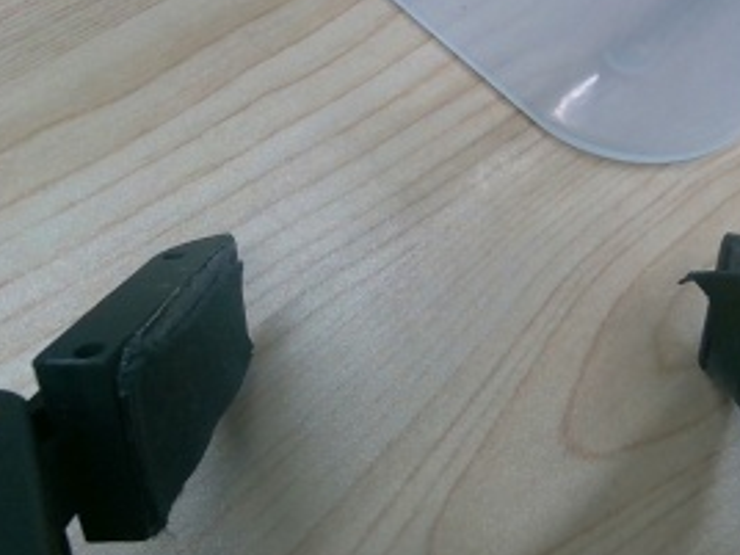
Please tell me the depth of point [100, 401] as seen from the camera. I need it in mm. 65 millimeters
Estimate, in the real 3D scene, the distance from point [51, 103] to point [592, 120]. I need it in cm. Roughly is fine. 11 centimeters
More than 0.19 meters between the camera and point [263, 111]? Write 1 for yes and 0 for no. 0
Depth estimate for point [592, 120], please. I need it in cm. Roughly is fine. 12 centimeters
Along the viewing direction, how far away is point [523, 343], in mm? 104 millimeters
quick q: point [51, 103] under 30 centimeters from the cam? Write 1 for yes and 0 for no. 1
